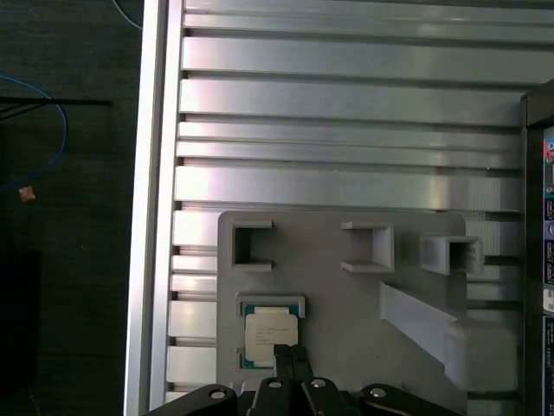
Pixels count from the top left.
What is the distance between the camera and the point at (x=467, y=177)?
The point at (x=467, y=177) sits about 30.8 centimetres away.

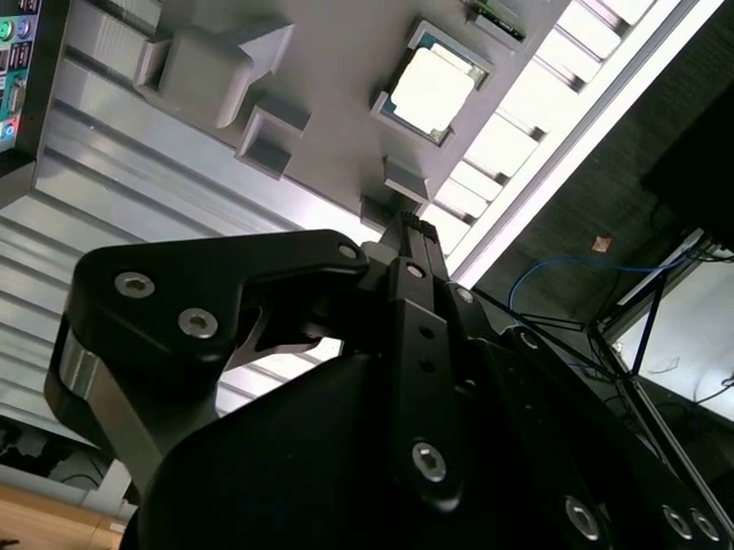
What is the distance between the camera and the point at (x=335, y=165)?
The point at (x=335, y=165) sits about 33.3 centimetres away.

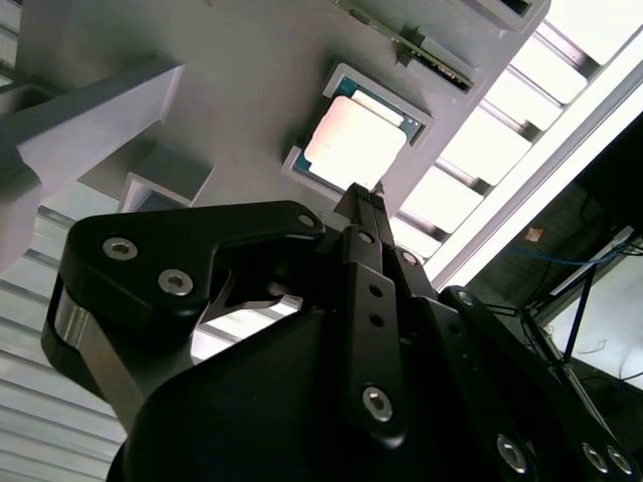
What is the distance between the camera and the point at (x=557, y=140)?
The point at (x=557, y=140) sits about 22.4 centimetres away.

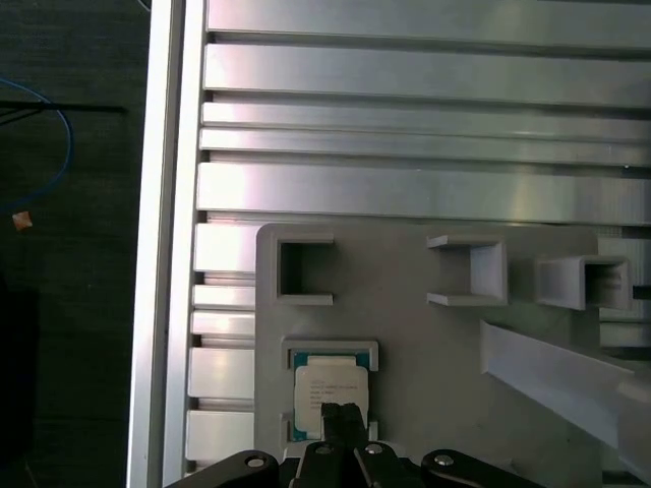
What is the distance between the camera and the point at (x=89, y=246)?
The point at (x=89, y=246) sits about 111.5 centimetres away.

